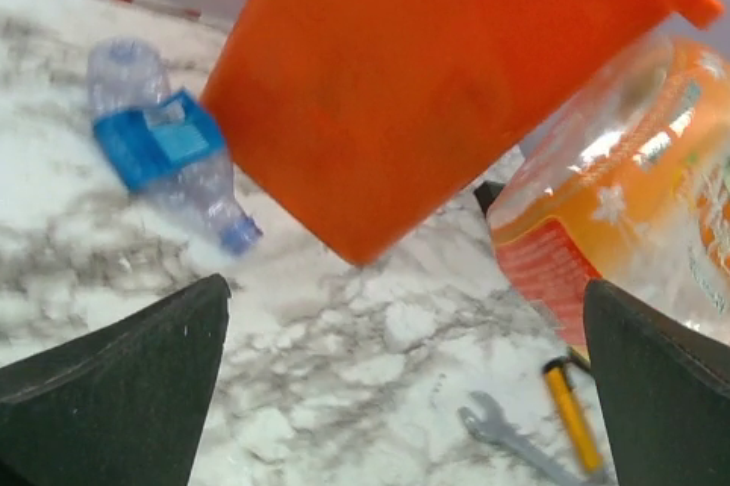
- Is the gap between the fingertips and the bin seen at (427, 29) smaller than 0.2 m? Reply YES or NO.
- NO.
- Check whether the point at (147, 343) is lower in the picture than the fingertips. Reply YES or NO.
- YES.
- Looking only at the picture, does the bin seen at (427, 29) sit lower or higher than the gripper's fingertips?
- Higher.
